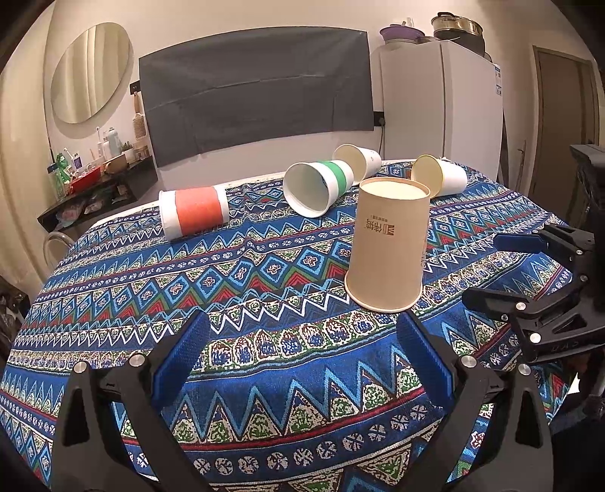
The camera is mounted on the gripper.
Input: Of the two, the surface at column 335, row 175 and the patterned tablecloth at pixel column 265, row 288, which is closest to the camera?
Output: the patterned tablecloth at pixel column 265, row 288
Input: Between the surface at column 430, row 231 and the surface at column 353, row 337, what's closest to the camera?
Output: the surface at column 353, row 337
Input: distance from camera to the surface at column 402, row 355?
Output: 13.4 centimetres
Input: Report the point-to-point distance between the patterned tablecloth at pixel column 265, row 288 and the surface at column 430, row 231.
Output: 20.9 centimetres
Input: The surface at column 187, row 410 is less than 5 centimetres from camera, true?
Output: no
